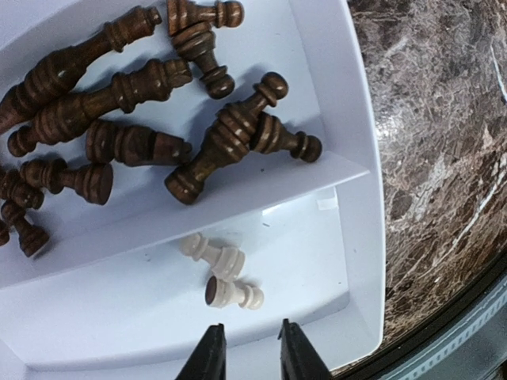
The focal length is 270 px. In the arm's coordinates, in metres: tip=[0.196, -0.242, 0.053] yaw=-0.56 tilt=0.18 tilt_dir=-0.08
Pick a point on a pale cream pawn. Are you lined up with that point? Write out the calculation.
Pale cream pawn: at (223, 293)
Going straight down, the gripper lands at: (241, 286)
Gap right in the picture ≈ -0.009 m
Gap up in the picture ≈ 0.001 m
Picture right, in the arm's axes = (cos(yaw), sin(yaw)) = (cos(-0.56), sin(-0.56)) = (0.847, -0.531)
Picture up, in the arm's axes = (-sin(yaw), cos(yaw)) = (0.531, 0.847)
Move = gap right · picture right + gap up · picture up = -0.009 · (0.847, -0.531) + 0.001 · (0.531, 0.847) = (-0.007, 0.006) m
Goal = tip + move = (0.196, -0.242) + (-0.007, 0.006) = (0.189, -0.236) m
Length of the move = √((-0.007)² + 0.006²) = 0.009 m
Lined up (within 0.02 m)? 0.009 < 0.02, so yes
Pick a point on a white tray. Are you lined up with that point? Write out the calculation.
White tray: at (123, 316)
Going straight down, the gripper lands at: (241, 286)
Gap right in the picture ≈ -0.066 m
Gap up in the picture ≈ -0.025 m
Picture right, in the arm's axes = (cos(yaw), sin(yaw)) = (cos(-0.56), sin(-0.56)) = (0.847, -0.531)
Picture up, in the arm's axes = (-sin(yaw), cos(yaw)) = (0.531, 0.847)
Move = gap right · picture right + gap up · picture up = -0.066 · (0.847, -0.531) + (-0.025) · (0.531, 0.847) = (-0.069, 0.014) m
Goal = tip + move = (0.196, -0.242) + (-0.069, 0.014) = (0.127, -0.228) m
Length of the move = √((-0.069)² + 0.014²) = 0.070 m
Lined up (within 0.02 m)? 0.070 ≥ 0.02, so no
